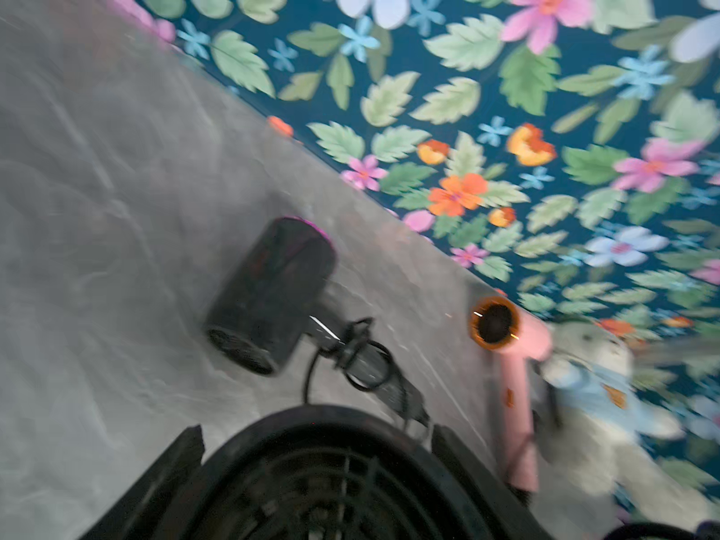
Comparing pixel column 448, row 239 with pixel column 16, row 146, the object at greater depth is pixel column 448, row 239.
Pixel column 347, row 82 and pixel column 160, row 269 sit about 10.7 inches from each other.
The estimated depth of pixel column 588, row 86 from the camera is 13.3 inches.
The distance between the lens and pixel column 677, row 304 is 24.0 inches.
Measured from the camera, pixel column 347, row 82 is 13.5 inches away.
